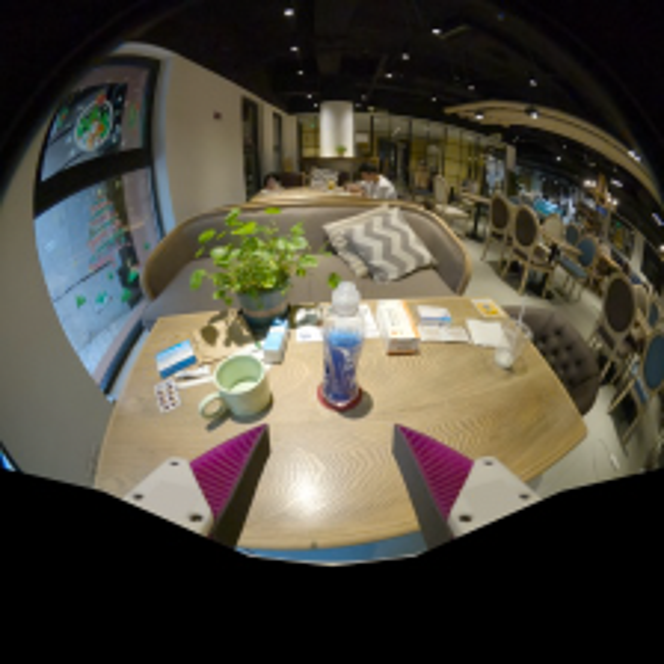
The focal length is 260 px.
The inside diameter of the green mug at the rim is 9.2 centimeters.
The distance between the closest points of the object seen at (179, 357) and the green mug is 12.0 centimeters.
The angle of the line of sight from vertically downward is 50°.
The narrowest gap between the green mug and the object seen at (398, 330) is 27.6 centimeters.
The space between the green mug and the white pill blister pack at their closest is 5.4 centimeters.
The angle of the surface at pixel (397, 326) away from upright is 90°.
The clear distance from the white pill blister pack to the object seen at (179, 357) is 1.5 centimeters.
